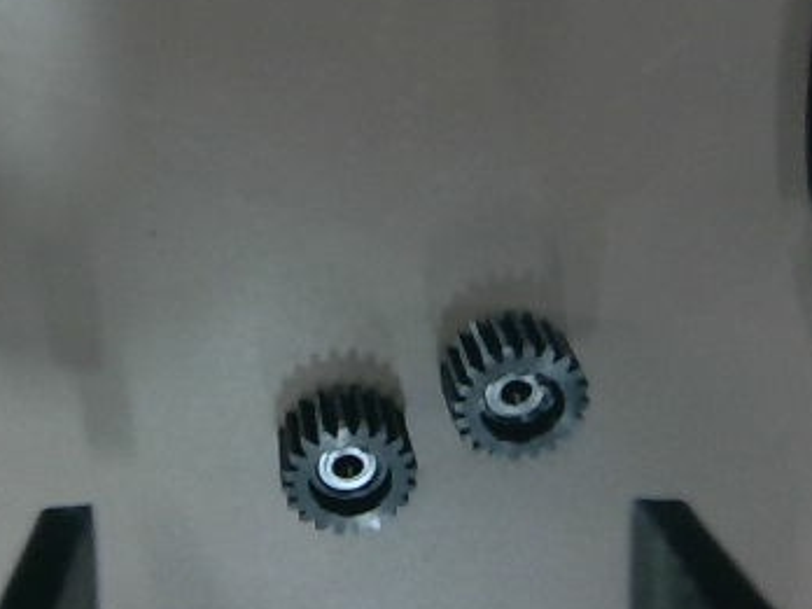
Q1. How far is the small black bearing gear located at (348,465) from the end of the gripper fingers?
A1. 2cm

